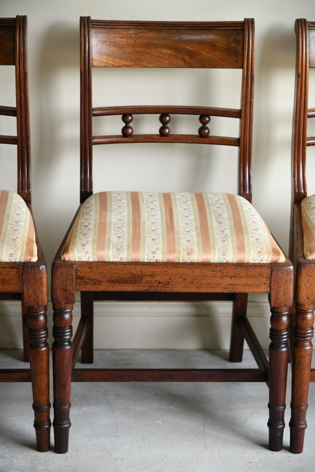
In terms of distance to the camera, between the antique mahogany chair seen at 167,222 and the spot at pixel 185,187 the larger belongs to the spot at pixel 185,187.
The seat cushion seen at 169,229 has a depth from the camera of 1.77 m.
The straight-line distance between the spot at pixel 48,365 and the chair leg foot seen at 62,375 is 0.04 m.
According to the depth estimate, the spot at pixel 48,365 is 1.79 m from the camera.
